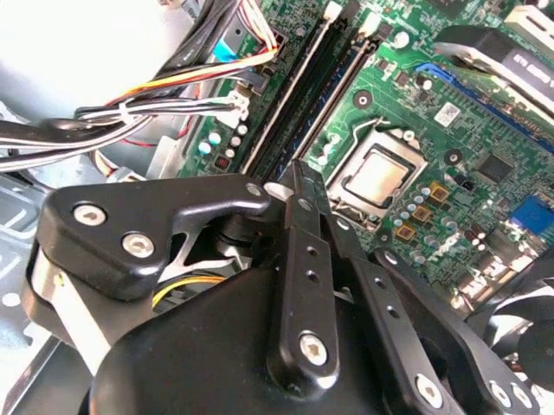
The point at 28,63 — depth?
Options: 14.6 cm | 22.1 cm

22.1 cm

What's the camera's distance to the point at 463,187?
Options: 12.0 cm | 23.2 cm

23.2 cm

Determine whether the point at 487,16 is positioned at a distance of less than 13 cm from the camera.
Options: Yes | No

No

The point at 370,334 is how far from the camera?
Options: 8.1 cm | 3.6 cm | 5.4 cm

8.1 cm

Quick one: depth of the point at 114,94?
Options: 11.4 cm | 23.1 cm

23.1 cm

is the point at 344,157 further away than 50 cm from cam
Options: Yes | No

No

